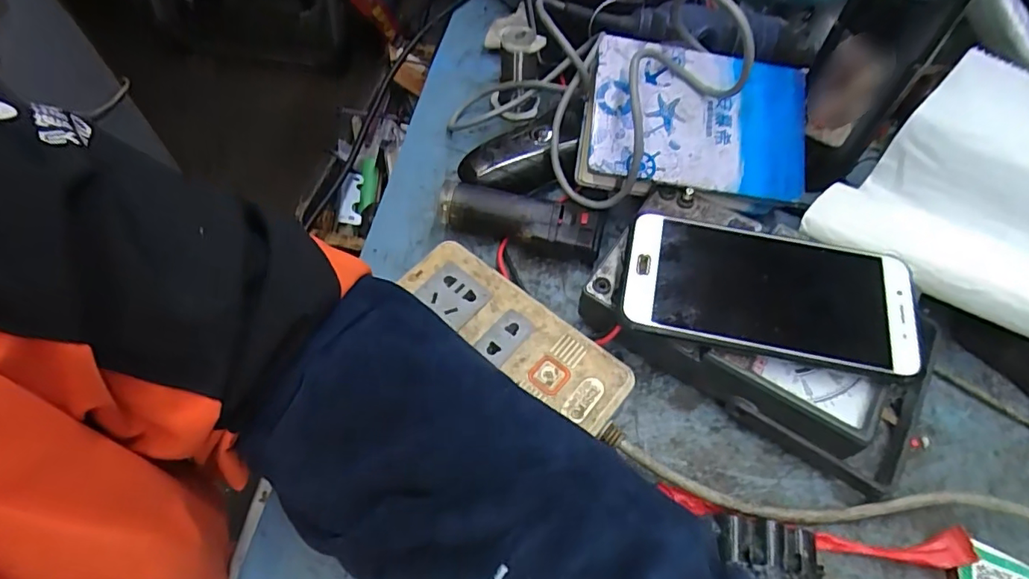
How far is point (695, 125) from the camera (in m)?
0.348
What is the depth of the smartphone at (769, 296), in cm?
29.6
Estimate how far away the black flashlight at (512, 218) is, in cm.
37.2
